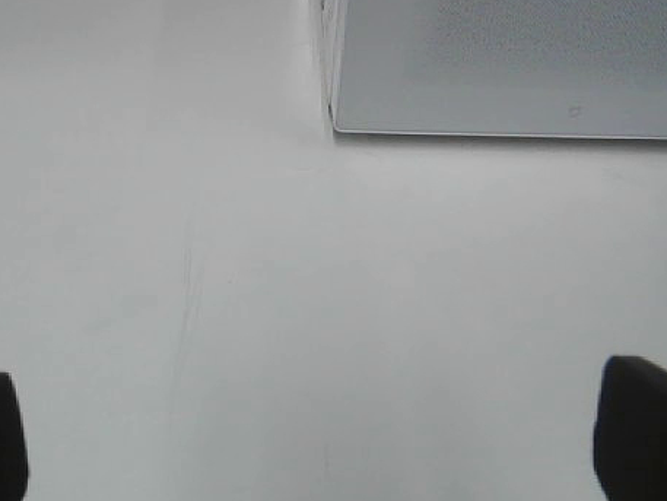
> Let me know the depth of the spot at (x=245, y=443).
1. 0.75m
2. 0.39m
2. 0.39m
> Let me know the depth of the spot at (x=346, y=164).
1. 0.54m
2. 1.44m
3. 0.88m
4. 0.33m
1. 0.54m
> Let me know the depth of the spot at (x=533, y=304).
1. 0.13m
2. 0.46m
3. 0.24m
2. 0.46m
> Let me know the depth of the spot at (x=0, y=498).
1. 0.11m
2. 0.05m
1. 0.11m
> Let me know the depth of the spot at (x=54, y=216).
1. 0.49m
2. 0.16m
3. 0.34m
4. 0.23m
1. 0.49m
